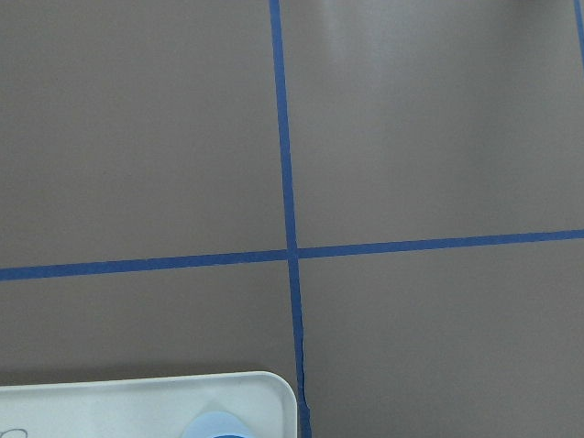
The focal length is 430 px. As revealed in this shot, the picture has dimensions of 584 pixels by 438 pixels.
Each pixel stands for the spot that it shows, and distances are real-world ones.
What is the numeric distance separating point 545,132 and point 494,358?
26.7cm

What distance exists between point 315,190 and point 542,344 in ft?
0.992

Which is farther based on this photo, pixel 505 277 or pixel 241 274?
pixel 505 277

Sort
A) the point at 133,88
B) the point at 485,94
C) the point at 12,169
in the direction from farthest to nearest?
1. the point at 485,94
2. the point at 133,88
3. the point at 12,169

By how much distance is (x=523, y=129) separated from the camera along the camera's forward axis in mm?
490

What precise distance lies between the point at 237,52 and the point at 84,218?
0.210m

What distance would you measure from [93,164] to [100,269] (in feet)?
0.300

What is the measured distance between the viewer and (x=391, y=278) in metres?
0.428

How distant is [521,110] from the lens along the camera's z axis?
19.37 inches

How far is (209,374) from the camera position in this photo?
37.3cm

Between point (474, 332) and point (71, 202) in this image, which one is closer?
point (71, 202)

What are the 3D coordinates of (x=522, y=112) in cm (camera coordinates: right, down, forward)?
(26.6, -12.4, 49.2)

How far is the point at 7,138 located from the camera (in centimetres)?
35.6

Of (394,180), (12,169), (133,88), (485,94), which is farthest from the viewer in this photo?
(485,94)

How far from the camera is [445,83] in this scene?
1.543ft

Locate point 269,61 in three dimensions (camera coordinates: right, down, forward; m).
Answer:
(-0.022, -0.155, 0.422)

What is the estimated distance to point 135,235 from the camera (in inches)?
14.67

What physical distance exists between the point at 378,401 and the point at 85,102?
38.6cm

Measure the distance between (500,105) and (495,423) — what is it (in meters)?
0.345

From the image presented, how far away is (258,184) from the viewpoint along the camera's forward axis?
405 mm

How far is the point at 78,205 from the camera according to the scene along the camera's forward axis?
0.364 metres

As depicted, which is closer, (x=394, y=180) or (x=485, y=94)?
(x=394, y=180)

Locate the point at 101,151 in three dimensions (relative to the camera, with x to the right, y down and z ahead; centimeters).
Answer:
(-16.7, -5.9, 37.4)
